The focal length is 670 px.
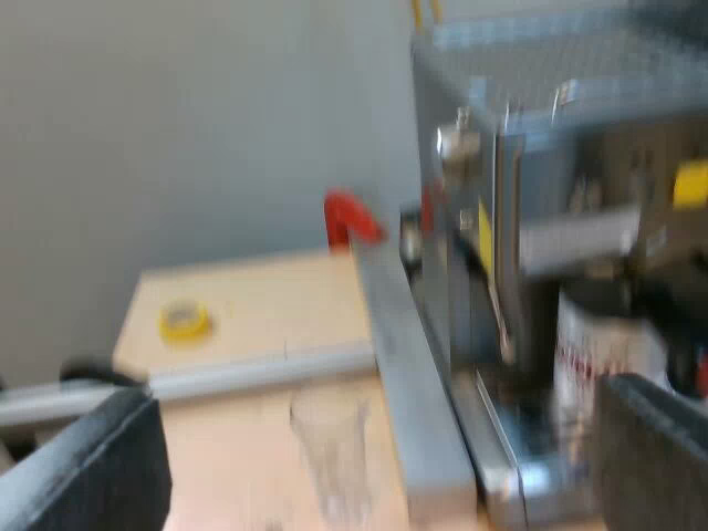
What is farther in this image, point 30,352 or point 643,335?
point 30,352

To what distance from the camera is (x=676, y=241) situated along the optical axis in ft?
1.29

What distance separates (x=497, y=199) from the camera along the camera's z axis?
1.219 ft

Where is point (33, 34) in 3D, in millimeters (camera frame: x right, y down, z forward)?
(-395, -298, 811)

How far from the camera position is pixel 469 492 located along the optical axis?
49.4 cm

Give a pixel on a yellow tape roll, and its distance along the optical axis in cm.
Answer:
(184, 321), 77.4 cm

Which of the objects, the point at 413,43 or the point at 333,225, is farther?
the point at 333,225

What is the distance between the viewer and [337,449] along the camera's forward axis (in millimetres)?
466

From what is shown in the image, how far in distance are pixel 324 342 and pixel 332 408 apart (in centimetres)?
23.2

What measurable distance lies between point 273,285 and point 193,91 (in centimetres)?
27.2

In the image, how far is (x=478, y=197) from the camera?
41.0 centimetres

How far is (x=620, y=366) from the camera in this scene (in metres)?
0.48

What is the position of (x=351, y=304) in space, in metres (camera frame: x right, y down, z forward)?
(-0.014, 0.027, 0.801)

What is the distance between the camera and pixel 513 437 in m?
0.51

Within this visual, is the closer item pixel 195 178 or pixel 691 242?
pixel 691 242

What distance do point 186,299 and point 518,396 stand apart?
469 mm

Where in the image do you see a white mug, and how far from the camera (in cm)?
(606, 345), 47.8 cm

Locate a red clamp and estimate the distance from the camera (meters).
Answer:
(349, 216), 0.884 meters

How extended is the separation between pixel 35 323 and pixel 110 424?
3.393 ft

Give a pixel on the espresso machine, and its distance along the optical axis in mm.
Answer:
(553, 144), 350 mm

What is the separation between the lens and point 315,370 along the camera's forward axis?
2.188ft
